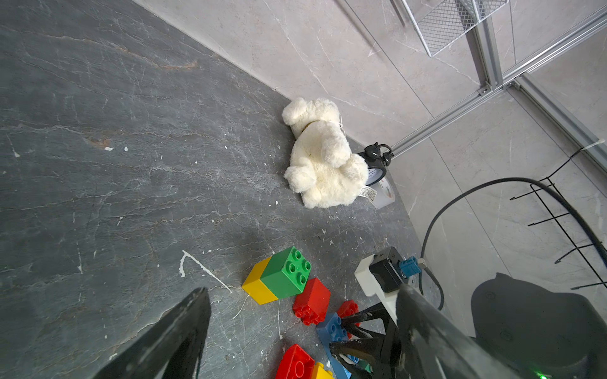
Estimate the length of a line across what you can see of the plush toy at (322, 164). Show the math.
Real span ≈ 22.5 cm
Opposite edges: (290, 102), (343, 204)
Span in pixels = √((343 − 290)² + (204 − 102)²) = 115 px
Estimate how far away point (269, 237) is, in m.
0.312
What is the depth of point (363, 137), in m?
0.820
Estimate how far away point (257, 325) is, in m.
0.243
